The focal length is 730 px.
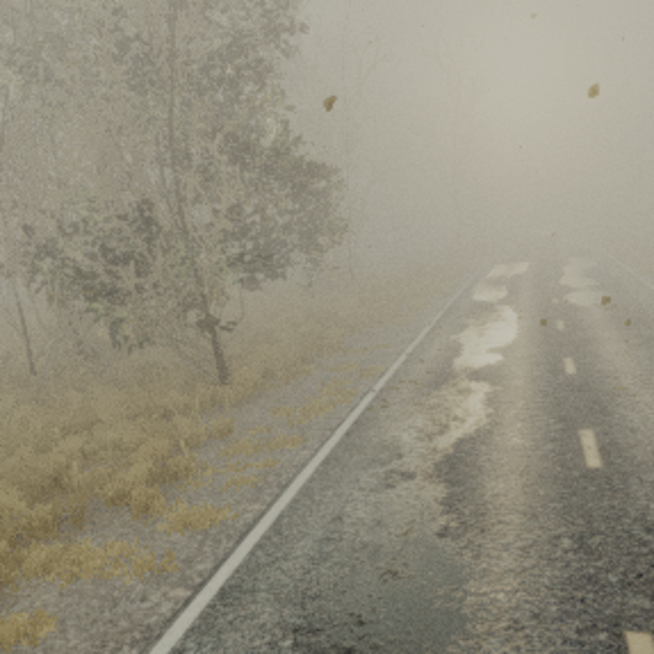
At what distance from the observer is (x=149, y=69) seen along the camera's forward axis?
48.1 ft

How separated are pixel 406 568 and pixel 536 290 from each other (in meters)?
21.3

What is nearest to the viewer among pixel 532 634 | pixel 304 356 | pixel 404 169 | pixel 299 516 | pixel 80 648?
pixel 532 634

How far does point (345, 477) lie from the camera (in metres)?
9.04

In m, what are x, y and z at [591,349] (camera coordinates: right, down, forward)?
(5.70, 0.51, 15.02)

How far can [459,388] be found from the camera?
1281 cm

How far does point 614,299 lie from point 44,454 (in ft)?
58.9

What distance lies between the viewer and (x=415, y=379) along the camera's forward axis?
14.0m

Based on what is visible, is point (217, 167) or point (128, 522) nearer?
point (128, 522)

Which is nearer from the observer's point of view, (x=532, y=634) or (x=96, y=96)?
(x=532, y=634)

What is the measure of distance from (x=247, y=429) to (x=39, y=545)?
15.6 feet

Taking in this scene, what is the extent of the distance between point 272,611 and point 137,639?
1.15 m

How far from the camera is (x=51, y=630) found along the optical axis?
21.5 ft

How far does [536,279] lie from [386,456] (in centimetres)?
2253

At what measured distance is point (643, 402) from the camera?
35.5 feet

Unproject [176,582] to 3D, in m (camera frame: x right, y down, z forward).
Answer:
(-1.41, 2.48, 7.12)

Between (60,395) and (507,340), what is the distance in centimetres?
974

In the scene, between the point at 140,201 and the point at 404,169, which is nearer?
the point at 140,201

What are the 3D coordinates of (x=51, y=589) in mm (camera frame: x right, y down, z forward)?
(-2632, 2575, 7349)

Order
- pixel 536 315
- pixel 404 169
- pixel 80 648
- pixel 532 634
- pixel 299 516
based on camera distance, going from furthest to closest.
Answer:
pixel 404 169 > pixel 536 315 > pixel 299 516 > pixel 80 648 > pixel 532 634

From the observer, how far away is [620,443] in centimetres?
903

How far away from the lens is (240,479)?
31.6 feet
